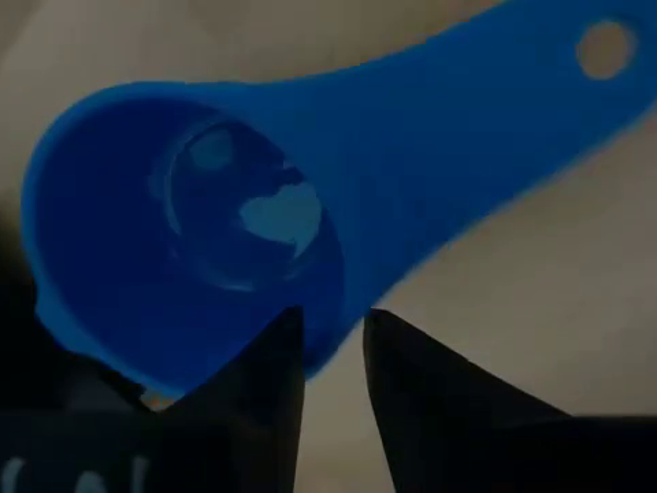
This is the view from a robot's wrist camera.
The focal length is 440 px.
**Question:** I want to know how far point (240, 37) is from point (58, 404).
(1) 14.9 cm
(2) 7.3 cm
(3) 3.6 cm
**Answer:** 1

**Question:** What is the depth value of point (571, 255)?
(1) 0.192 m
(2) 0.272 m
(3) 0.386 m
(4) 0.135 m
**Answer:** 4

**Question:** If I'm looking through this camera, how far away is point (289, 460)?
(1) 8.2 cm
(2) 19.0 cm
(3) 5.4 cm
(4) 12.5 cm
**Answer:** 1

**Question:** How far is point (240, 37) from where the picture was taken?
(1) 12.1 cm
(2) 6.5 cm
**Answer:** 1

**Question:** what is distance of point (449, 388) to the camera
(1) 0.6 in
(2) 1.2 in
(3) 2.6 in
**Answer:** 3

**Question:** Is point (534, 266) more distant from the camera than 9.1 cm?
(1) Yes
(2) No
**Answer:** 1

